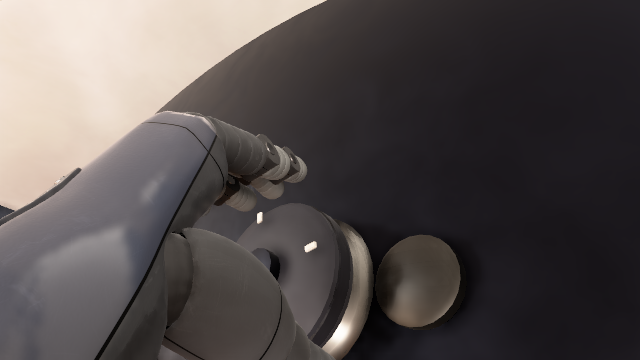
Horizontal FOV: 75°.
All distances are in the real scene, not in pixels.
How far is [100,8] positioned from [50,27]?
18.0cm

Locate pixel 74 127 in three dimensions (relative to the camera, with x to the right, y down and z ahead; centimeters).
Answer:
(-94.5, -20.2, 159.8)

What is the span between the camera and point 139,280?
80mm

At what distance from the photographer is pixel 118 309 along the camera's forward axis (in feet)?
0.243

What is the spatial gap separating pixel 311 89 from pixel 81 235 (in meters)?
0.328

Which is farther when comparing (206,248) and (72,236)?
(206,248)

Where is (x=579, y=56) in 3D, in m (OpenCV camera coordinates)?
(0.142, -0.068, 0.227)

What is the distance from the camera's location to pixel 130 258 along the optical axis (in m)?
0.081

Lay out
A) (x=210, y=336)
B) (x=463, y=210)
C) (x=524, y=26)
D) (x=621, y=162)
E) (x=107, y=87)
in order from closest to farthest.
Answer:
(x=210, y=336) → (x=621, y=162) → (x=463, y=210) → (x=524, y=26) → (x=107, y=87)

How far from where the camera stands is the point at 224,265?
0.098m

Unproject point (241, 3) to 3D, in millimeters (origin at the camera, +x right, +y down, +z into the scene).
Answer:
(-243, -547, 1286)

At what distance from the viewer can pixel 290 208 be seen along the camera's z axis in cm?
26.6

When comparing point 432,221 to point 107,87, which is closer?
point 432,221

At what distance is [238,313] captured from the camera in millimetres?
99

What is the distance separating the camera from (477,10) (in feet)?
0.969

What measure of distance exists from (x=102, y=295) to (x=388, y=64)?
297 mm

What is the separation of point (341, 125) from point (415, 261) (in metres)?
0.146

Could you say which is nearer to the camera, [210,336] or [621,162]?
[210,336]

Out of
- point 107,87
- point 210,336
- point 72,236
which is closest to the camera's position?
point 72,236

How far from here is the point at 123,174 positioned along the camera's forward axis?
0.098 metres

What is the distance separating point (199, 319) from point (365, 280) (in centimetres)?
16.2

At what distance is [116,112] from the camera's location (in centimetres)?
156.2

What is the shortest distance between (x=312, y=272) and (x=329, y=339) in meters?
0.039
